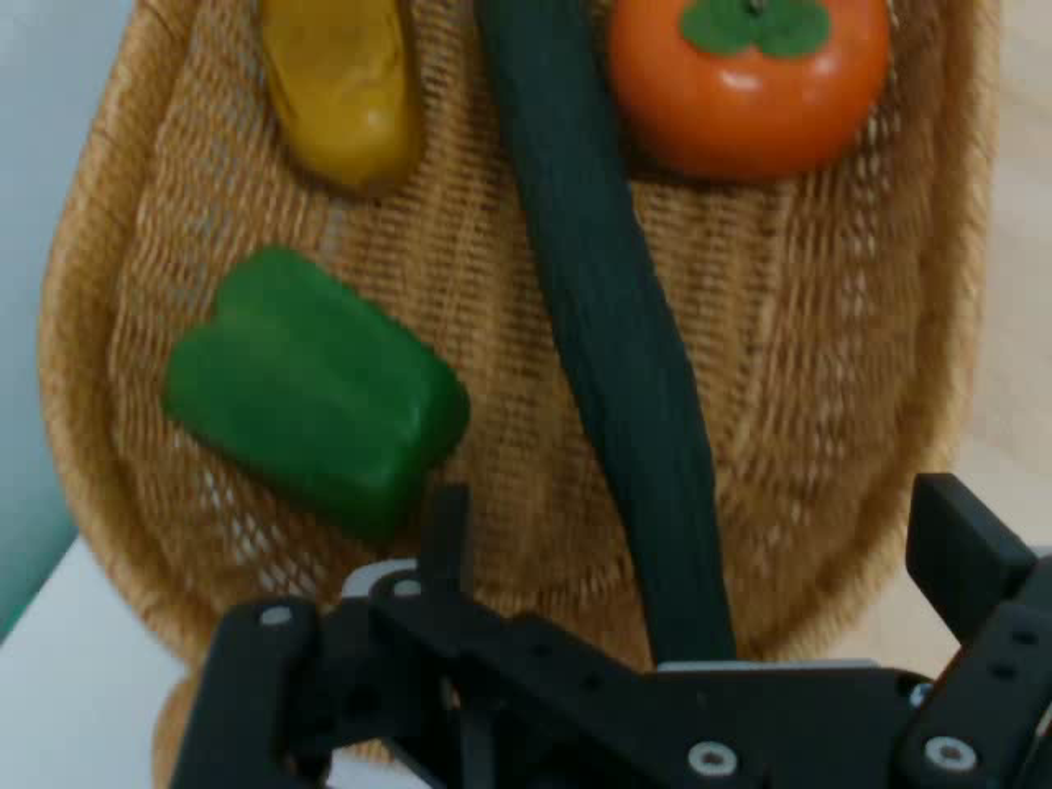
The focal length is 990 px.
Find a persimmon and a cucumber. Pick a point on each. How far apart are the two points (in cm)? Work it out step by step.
Persimmon: at (748, 91), depth: about 29.6 cm
Cucumber: at (609, 296), depth: about 28.3 cm
Difference across the image: about 7.5 cm
Depth difference = 29.6 - 28.3 = 1.3 cm
Distance = sqrt(difference across the image^2 + depth difference^2) = sqrt(7.5^2 + 1.3^2) = 7.6 cm
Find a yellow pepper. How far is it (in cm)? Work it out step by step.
Location: (342, 84)
Edge pixels: (273, 103), (411, 76)
Size in the image = sqrt((411 - 273)^2 + (103 - 76)^2) = 141 px
Physical size: about 4.6 cm
Depth = focal length * physical size / size in the image = 990 * 4.6 / 141 = 32.3 cm
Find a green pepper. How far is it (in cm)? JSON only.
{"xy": [314, 387], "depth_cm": 28.2}
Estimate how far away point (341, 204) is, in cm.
36.6
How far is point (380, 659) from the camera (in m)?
0.132
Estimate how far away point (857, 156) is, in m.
0.339
